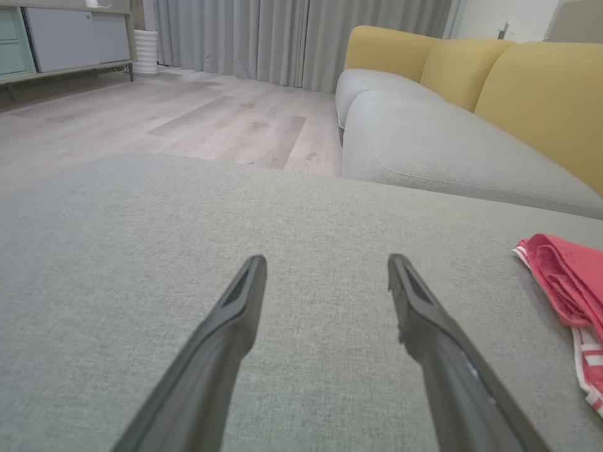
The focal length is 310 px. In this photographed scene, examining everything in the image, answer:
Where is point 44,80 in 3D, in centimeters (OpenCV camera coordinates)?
(-176.9, -100.4, 220.7)

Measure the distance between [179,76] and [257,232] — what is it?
11.046ft

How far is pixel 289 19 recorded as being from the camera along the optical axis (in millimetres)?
3199

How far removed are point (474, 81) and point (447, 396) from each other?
182.7 centimetres

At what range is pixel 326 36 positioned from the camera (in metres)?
3.227

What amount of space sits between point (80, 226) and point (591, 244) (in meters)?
0.524

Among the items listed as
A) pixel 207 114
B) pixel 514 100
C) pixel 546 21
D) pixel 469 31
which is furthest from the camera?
pixel 469 31

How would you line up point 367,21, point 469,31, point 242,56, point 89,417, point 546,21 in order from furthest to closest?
point 242,56 → point 367,21 → point 469,31 → point 546,21 → point 89,417

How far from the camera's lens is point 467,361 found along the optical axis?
62 mm

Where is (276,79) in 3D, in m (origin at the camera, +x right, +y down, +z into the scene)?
(-0.270, -1.628, 3.490)

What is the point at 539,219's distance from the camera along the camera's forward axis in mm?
373

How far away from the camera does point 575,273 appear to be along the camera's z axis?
0.209 metres

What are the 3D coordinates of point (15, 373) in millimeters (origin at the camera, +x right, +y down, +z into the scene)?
(-150, 77, 161)

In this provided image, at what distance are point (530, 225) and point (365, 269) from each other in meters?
0.249

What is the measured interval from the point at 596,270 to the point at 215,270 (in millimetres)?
291

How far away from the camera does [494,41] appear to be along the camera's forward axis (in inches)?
58.18

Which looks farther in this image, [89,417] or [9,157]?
[9,157]

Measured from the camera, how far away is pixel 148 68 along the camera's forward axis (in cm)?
288.3

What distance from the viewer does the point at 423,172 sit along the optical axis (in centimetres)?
59.6

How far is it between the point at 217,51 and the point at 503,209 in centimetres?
376.3

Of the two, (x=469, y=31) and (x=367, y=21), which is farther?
(x=367, y=21)

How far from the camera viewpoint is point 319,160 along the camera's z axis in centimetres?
155.3

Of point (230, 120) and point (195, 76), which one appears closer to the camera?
point (230, 120)
